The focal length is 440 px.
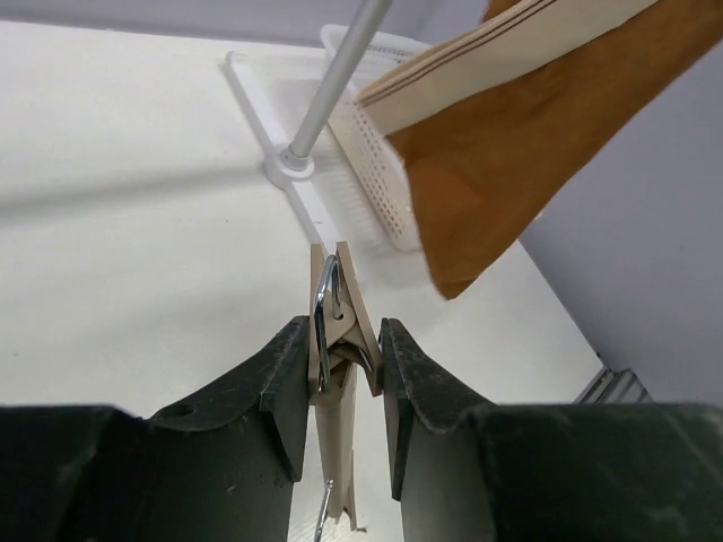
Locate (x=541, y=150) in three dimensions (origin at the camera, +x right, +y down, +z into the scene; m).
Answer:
(0.125, -0.089, 0.310)

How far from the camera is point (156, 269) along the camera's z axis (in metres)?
0.417

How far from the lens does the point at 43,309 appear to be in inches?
13.89

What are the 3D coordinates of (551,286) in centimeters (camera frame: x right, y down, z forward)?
(34.9, 1.7, 82.0)

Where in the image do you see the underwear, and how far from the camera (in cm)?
(530, 136), 30.8 cm

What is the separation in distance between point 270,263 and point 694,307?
2.093 ft

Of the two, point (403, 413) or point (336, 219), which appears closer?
point (403, 413)

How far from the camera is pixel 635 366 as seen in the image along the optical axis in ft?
2.480

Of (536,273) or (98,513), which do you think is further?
(536,273)

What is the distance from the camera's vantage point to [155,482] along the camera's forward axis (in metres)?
0.043

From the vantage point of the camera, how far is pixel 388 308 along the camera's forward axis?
54.7 centimetres

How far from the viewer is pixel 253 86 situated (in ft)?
1.932

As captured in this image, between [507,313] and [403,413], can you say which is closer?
[403,413]

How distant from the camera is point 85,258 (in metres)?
0.388

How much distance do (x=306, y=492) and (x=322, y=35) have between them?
545mm

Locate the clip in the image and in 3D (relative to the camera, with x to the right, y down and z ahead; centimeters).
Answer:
(339, 326), at (-0.8, 1.6, 14.0)

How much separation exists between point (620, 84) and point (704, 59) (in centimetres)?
47.3

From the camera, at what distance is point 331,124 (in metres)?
0.643
